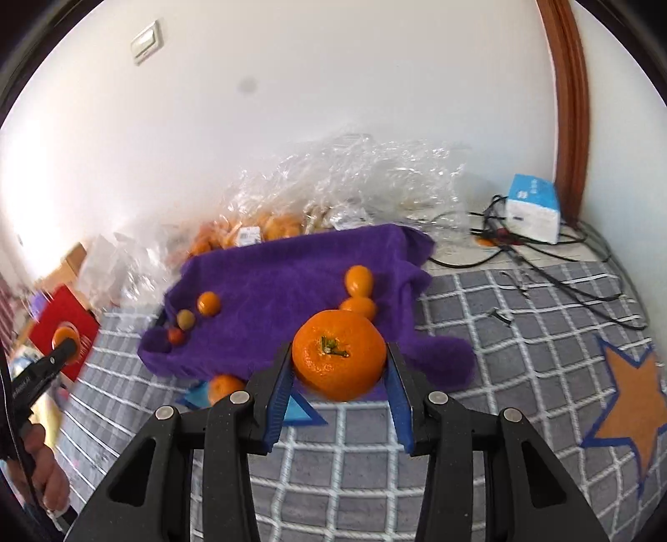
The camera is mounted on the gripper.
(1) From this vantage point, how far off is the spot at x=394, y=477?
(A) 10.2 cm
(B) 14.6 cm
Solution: B
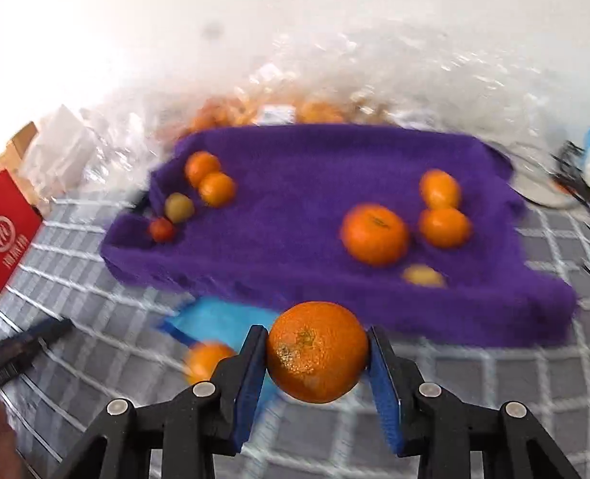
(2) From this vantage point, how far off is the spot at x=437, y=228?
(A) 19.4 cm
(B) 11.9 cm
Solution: A
